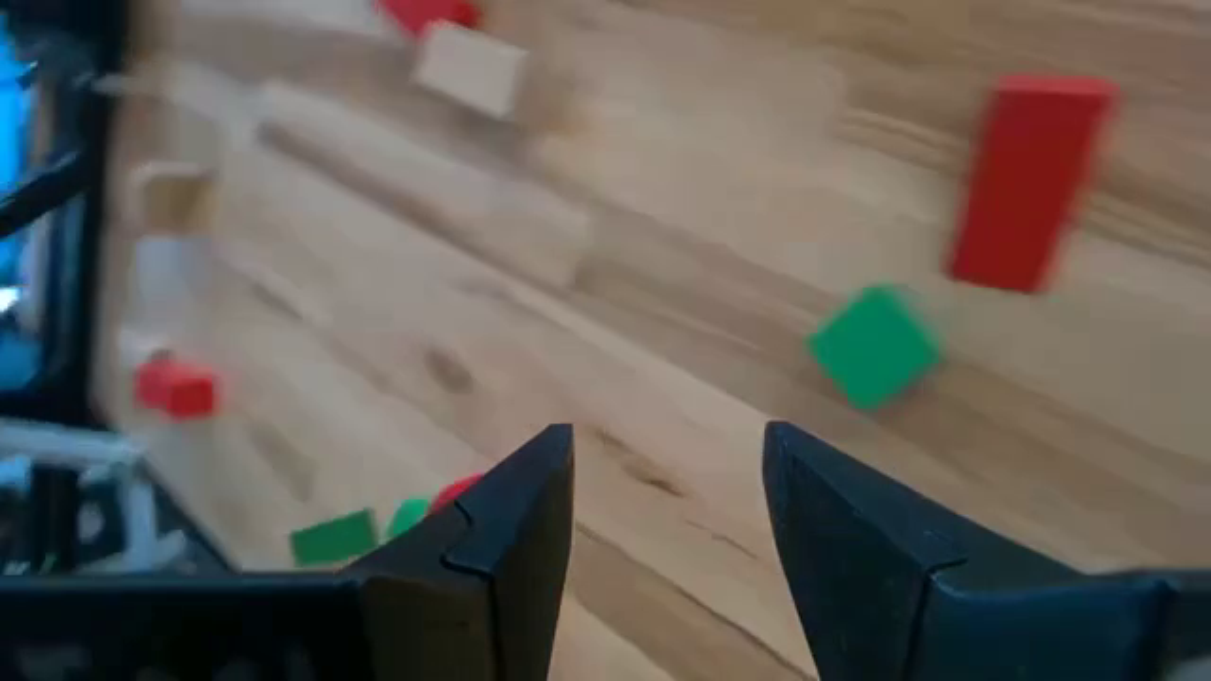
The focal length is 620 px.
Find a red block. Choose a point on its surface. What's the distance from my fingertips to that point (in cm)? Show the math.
Where the fingertips would meet: at (677, 447), depth ≈ 10.9 cm
Red block: at (1026, 180), depth ≈ 18.3 cm
Ahead = object depth - fingertip depth = 18.3 - 10.9 = 7.4 cm
Right of the fingertips ≈ 11.2 cm
Down from the fingertips ≈ -6.7 cm
Straight-line distance = √(ahead² + right² + down²) = √(7.4² + 11.2² + (-6.7)²) = 15.0 cm
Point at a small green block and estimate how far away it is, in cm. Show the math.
Pixel: (875, 345)
Edges: (833, 382), (914, 314)
Span in pixels = √((914 - 833)² + (382 - 314)²) = 106 px
Physical span ≈ 3.3 cm
Depth = focal length × physical span / span in pixels = 620 × 3.3 / 106 = 19.3 cm
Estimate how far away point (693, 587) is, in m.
0.270
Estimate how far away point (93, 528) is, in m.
0.634
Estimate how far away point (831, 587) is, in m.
0.080
